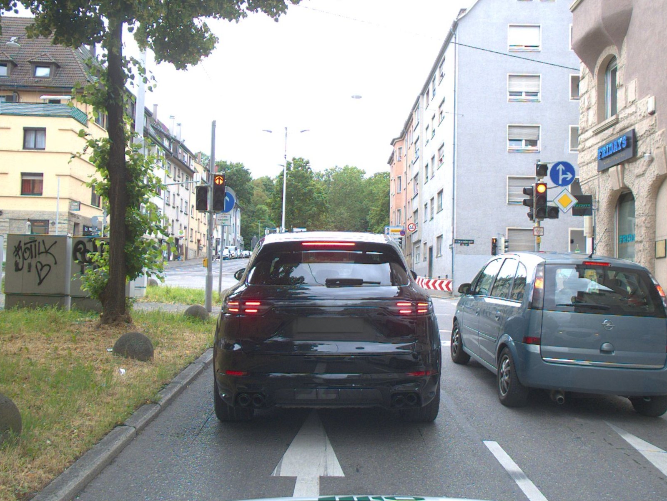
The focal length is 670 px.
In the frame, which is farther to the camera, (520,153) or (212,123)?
(520,153)

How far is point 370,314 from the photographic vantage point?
5.15 meters

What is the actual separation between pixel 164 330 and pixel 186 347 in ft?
3.59

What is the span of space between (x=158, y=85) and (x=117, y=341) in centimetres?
387

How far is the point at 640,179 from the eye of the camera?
49.1 feet

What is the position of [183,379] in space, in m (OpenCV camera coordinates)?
(-1.56, 1.27, 7.00)

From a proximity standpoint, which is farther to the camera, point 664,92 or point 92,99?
point 664,92

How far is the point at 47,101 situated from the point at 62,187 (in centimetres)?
774

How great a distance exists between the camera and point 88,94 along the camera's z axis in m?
9.89

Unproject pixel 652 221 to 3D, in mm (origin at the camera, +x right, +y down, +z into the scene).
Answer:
(6893, -601, 14523)

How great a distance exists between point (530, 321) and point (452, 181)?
30760 mm

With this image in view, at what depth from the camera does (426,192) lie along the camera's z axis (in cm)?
4656

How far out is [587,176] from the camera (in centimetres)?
1795

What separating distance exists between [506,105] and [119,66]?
1193 inches

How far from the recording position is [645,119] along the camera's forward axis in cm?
1466

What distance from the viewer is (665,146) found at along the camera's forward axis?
1362 centimetres

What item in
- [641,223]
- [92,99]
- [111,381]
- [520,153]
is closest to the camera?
[111,381]

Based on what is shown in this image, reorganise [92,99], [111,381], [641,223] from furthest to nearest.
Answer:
[641,223] → [92,99] → [111,381]

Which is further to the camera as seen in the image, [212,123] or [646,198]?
[212,123]

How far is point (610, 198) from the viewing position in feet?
54.2

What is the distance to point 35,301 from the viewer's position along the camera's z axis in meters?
12.5

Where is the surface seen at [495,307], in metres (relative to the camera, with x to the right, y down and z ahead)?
(1.92, 0.64, 7.95)

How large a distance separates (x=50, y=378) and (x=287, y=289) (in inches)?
102
